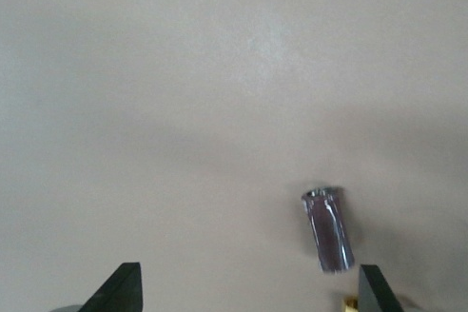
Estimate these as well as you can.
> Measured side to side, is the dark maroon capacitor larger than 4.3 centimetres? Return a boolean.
false
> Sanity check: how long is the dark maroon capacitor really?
about 6.4 centimetres
